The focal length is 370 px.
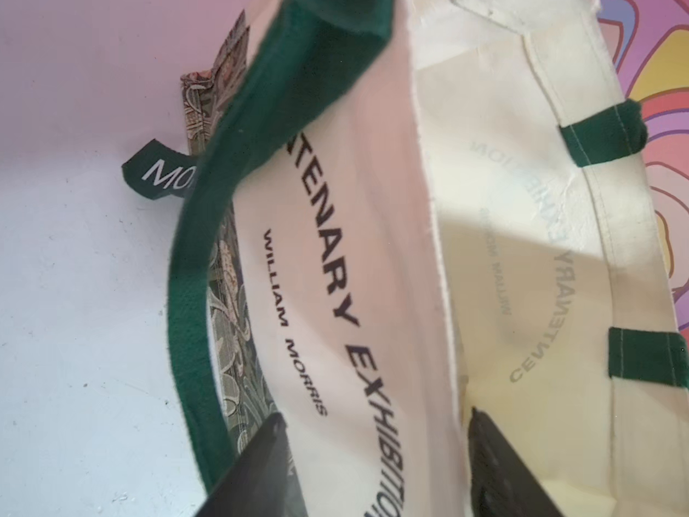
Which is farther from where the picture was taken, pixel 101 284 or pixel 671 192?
pixel 671 192

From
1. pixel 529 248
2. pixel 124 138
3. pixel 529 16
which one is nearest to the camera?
pixel 529 16

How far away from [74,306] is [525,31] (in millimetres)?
294

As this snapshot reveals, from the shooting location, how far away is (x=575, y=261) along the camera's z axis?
0.232 meters

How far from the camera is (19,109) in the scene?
9.36 inches

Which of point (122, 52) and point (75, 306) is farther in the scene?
point (122, 52)

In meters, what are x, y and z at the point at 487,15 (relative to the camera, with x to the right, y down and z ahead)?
(0.061, -0.096, 0.144)

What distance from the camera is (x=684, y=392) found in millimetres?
194

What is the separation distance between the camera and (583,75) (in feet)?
0.623

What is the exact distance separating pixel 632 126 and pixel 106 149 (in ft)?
1.090

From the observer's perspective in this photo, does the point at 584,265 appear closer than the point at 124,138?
Yes

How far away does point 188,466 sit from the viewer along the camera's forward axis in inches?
10.20

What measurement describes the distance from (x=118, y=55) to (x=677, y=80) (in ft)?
1.798

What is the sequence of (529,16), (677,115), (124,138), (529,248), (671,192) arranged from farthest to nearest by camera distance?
(671,192) > (677,115) > (124,138) > (529,248) > (529,16)

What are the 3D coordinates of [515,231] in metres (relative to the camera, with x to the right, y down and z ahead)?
(0.111, -0.017, 0.229)

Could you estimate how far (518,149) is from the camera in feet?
0.703

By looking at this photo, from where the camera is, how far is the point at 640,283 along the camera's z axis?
220 millimetres

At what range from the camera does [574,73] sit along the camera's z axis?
190 mm

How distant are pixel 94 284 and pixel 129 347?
4.3 cm

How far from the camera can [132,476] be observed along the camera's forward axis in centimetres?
24.7

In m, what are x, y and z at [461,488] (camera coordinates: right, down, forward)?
(0.024, 0.044, 0.078)

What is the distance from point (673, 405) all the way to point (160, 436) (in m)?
0.305

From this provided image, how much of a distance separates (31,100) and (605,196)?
14.49 inches
